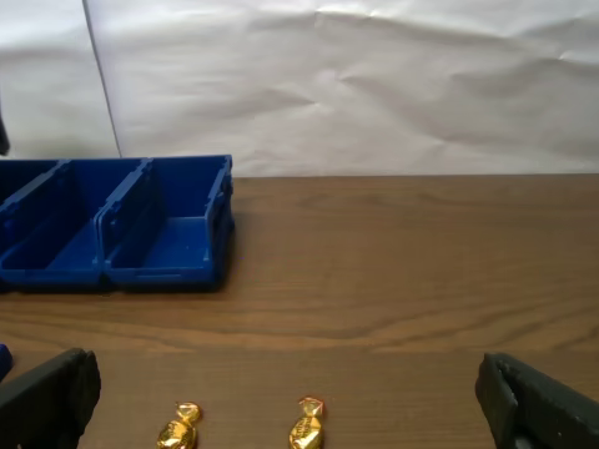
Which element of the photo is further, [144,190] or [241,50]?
[241,50]

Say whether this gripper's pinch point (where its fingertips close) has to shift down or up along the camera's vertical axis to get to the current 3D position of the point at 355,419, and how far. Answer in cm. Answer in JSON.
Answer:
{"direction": "down", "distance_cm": 10.0}

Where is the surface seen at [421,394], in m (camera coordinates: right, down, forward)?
(0.086, 0.121, 0.289)

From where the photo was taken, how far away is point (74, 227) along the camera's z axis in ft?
1.554

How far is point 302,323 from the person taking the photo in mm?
352

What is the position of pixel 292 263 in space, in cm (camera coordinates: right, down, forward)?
(-0.7, 4.1, 43.0)

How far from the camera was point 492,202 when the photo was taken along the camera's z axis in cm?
54.7

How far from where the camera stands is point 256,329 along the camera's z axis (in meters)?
0.347

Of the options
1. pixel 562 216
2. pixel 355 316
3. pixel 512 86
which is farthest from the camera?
pixel 512 86

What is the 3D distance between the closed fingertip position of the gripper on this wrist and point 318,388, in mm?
215

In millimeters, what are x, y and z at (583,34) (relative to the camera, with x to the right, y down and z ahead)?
(359, -241, 522)

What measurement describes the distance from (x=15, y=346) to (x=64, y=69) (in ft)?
1.256

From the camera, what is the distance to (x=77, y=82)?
1.804 ft

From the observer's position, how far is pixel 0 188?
48.5cm

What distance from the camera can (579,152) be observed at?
606 mm

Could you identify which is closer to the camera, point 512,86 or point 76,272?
point 76,272

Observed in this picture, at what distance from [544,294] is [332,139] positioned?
335mm

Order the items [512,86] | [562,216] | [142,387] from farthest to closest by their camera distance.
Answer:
[512,86], [562,216], [142,387]

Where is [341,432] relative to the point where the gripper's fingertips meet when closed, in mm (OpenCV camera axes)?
(29, 104, 166)

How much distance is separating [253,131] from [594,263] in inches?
17.27

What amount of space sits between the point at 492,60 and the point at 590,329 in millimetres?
362

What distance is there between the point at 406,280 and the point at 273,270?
5.23 inches

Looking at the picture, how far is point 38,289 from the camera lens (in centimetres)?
39.1

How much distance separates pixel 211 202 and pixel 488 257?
0.960ft

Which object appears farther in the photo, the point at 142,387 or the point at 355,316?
the point at 355,316

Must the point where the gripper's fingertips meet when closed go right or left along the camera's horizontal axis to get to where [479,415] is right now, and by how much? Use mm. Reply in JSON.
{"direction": "right", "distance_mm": 123}

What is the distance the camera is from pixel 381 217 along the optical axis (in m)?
0.514
